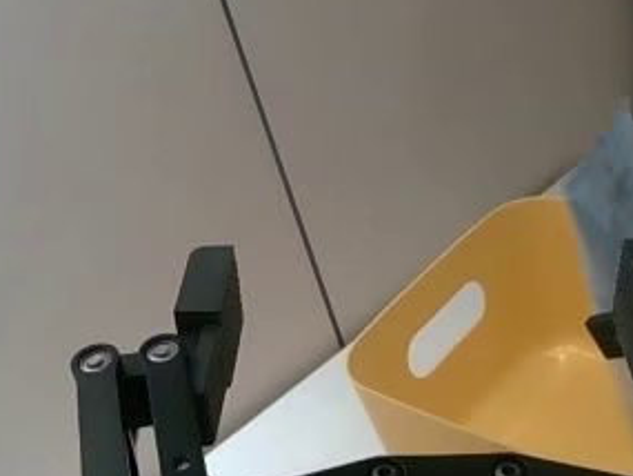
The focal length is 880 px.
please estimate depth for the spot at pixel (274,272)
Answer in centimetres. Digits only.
65.4

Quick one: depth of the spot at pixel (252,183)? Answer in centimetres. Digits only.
61.7

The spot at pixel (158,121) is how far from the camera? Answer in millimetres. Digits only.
553

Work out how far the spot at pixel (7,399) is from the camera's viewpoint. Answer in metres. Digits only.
0.532

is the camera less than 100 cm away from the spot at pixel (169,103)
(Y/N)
Y

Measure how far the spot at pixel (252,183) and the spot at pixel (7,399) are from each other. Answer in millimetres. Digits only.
205

